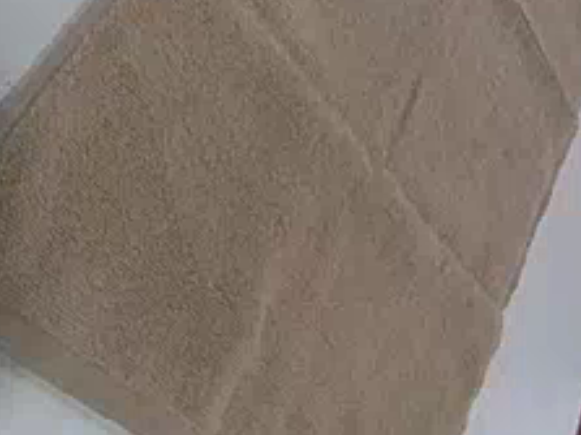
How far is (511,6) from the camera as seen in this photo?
0.44 metres

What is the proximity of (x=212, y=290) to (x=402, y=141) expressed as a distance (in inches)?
6.17

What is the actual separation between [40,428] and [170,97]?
147 millimetres

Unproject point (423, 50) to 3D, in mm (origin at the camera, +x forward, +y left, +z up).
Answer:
(365, -79, 102)

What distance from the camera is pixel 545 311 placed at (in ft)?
1.54

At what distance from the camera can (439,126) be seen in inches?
14.66

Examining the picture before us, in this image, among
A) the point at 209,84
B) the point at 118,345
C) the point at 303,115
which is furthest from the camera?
the point at 303,115

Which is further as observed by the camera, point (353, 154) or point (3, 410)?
point (353, 154)

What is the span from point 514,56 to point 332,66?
0.617 feet

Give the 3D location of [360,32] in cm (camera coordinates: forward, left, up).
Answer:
(32.8, -3.8, 10.3)

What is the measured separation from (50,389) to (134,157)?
0.325ft

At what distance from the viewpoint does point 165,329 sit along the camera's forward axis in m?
0.24

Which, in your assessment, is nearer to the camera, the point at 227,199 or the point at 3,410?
the point at 3,410

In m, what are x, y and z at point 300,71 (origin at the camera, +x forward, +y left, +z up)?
(0.296, -0.004, 0.075)

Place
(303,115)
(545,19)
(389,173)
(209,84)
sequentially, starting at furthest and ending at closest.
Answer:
(545,19) → (389,173) → (303,115) → (209,84)

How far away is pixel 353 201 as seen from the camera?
317 millimetres

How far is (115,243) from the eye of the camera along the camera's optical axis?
0.22m

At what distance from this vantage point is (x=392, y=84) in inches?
13.53

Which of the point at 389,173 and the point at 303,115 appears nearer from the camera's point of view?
the point at 303,115

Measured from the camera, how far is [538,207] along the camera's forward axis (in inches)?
17.73

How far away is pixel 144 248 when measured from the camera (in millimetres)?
232

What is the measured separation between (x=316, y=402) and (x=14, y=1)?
0.761 ft

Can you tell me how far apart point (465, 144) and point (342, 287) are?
14.5 cm
